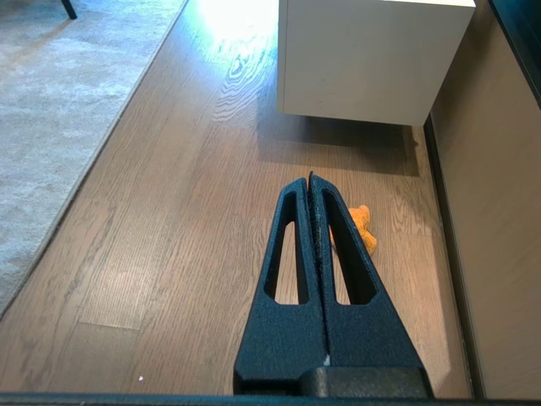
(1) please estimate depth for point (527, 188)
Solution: 56 cm
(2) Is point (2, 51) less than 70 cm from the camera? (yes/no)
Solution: no
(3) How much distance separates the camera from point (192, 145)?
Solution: 103 cm
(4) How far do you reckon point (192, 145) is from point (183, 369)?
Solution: 59 cm
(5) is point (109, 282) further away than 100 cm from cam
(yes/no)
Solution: no
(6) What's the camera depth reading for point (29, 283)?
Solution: 77 cm
